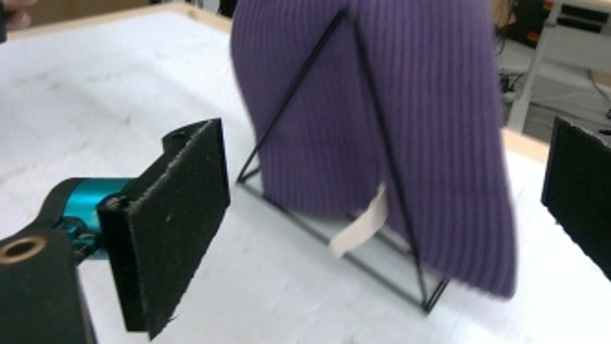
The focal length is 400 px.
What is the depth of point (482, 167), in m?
0.221
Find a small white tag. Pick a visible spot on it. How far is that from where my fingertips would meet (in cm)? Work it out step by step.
Where the fingertips would meet: pixel (374, 147), depth ≈ 11.2 cm
Small white tag: pixel (364, 225), depth ≈ 25.1 cm
Ahead = object depth - fingertip depth = 25.1 - 11.2 = 13.9 cm
Right of the fingertips ≈ 0.5 cm
Down from the fingertips ≈ 5.8 cm
Distance = sqrt(ahead^2 + right^2 + down^2) = sqrt(13.9^2 + 0.5^2 + 5.8^2) = 15.1 cm
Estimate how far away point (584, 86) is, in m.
2.141
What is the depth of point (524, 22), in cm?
248.6
